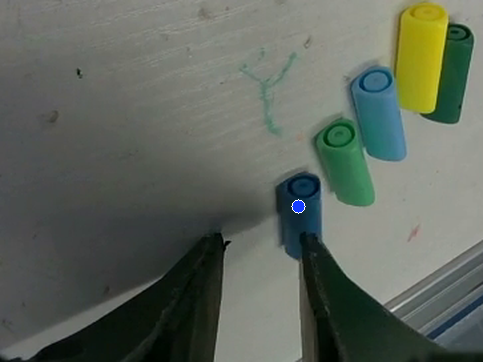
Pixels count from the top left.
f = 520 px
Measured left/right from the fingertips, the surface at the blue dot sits 0.9 cm to the right.
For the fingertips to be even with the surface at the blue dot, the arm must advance 0.7 cm.
